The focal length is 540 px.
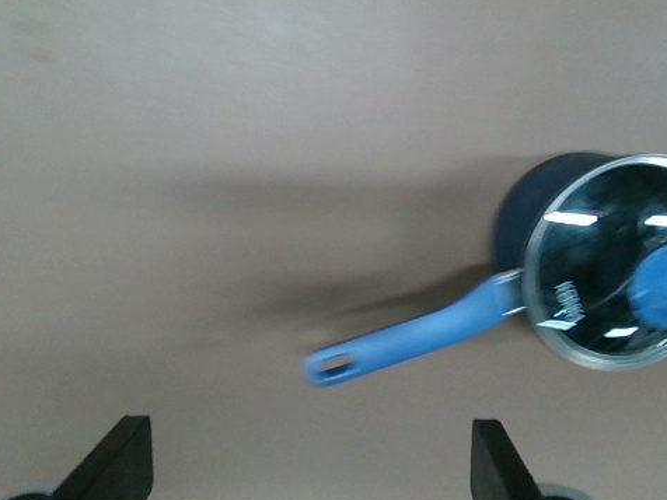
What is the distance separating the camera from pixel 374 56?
423mm

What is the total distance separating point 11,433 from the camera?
493mm

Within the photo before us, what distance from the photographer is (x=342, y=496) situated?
53.6cm

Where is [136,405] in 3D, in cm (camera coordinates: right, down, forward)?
(-17.5, 13.8, 49.3)

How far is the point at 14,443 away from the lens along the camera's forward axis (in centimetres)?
49.5

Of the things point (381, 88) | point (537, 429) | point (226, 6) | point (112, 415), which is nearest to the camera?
point (226, 6)

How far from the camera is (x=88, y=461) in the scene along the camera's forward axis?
0.416 feet

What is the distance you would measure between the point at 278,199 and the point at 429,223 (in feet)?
0.430

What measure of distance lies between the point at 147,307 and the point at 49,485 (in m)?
0.197

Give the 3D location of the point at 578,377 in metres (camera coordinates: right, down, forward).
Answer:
(0.235, 0.122, 0.520)

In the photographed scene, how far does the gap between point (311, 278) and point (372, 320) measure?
67mm

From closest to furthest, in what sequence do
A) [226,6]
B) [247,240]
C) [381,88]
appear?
[226,6] < [381,88] < [247,240]

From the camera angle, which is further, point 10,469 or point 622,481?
point 622,481

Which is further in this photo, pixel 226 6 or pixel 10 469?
pixel 10 469

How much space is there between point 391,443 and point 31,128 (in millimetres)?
415

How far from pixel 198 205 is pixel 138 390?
178 millimetres

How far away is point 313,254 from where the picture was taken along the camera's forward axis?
0.467 meters

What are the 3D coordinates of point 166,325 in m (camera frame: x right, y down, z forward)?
(-0.144, 0.065, 0.475)

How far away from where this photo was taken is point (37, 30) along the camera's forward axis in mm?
399

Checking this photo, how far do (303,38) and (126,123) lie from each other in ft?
0.503

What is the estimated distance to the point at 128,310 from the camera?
469mm

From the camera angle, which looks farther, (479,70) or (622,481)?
(622,481)

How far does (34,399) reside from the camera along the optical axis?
0.486m
